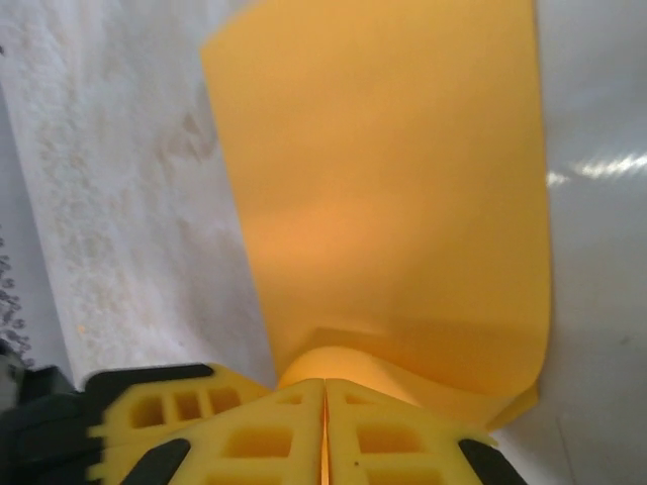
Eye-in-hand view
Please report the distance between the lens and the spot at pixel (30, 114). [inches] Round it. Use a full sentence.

The estimated depth of the spot at pixel (30, 114) from the camera is 16 inches.

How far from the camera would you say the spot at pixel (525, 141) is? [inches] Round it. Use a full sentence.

Judging by eye, the spot at pixel (525, 141) is 3 inches from the camera.

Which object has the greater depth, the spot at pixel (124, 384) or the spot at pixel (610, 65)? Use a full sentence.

Of the spot at pixel (124, 384) and the spot at pixel (610, 65), the camera is farther from the spot at pixel (124, 384).

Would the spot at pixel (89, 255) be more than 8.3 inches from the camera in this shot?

yes

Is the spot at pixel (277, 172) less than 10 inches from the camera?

yes

